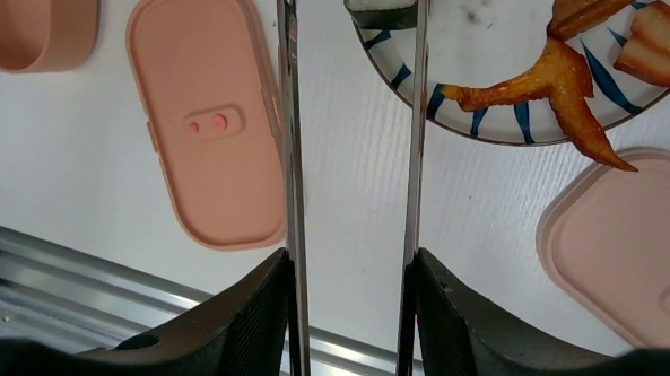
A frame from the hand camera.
Suppose you drive the end effector forward by 10 in. Would you still come up short of the plate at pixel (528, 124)? Write 1 for yes and 0 for no.
Answer:
0
In which direction and by how much should the end effector translate sideways to align with the plate? Round it. Tell me briefly.
Answer:
Maybe 4 in to the right.
